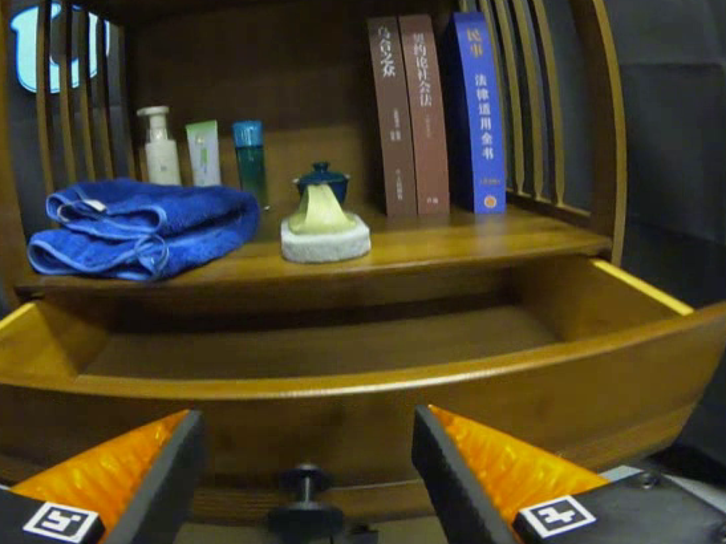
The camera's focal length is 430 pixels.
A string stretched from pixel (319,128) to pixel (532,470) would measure 607 millimetres.
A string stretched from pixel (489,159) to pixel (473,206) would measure 65 millimetres.
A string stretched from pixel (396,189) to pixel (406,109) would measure 106 millimetres.
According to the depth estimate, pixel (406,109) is 457 millimetres from the camera.
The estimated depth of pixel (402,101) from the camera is 454 millimetres.
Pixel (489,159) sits 468 millimetres from the camera.
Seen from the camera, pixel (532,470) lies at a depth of 99 millimetres.
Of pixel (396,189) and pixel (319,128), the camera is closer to pixel (396,189).
